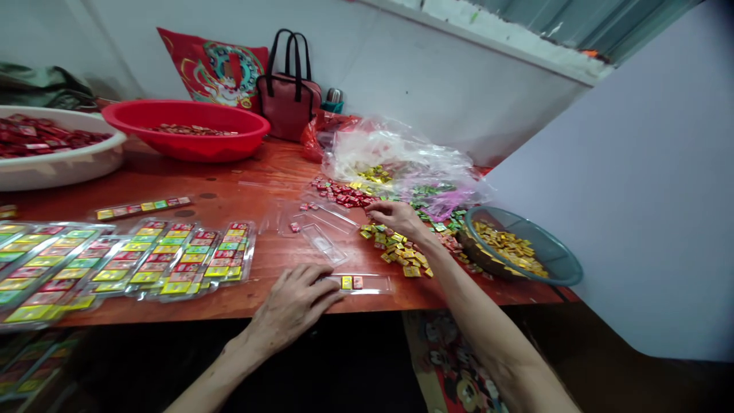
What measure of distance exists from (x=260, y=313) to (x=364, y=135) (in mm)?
615

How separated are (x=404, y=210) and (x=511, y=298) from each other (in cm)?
34.7

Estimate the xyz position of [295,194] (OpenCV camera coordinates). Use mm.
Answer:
(-165, -42, 467)

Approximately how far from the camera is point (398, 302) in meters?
0.312

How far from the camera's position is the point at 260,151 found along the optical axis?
0.606 metres

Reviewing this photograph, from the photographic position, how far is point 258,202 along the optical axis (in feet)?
1.374

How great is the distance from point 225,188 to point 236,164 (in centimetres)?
14.2

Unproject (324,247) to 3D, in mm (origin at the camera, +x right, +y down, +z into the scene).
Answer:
(-68, 110, 359)

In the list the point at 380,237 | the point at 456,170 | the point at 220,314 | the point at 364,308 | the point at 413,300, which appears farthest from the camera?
the point at 456,170

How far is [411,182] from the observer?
1.842ft

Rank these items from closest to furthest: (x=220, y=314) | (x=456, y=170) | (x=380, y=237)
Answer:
(x=220, y=314)
(x=380, y=237)
(x=456, y=170)

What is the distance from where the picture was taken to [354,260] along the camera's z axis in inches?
13.90

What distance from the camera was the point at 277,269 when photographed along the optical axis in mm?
307

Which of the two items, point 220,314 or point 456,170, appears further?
point 456,170

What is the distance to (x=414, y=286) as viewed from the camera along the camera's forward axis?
34.2 cm

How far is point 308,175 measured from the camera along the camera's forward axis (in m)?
0.553

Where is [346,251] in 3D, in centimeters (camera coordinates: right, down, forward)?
(-2.5, 12.2, 36.6)

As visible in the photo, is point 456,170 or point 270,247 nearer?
point 270,247

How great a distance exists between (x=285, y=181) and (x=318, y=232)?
236mm

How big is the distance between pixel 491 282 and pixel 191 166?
0.827 metres

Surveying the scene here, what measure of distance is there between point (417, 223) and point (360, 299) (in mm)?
195

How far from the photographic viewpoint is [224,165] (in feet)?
1.682

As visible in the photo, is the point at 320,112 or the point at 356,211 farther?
the point at 320,112
